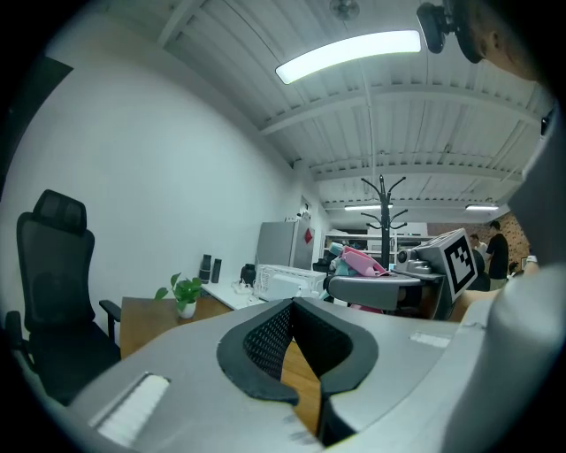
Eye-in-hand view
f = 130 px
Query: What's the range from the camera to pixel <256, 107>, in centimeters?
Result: Maybe 135.7 centimeters.
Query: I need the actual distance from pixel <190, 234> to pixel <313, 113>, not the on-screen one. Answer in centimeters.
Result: My estimate is 175.1 centimeters.
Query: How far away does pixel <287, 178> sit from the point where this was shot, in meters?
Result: Its depth is about 2.142 meters.
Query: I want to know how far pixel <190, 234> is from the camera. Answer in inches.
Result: Estimated at 37.5 inches.
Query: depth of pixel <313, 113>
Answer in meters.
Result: About 1.228 meters from the camera.
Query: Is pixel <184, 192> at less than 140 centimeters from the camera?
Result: Yes
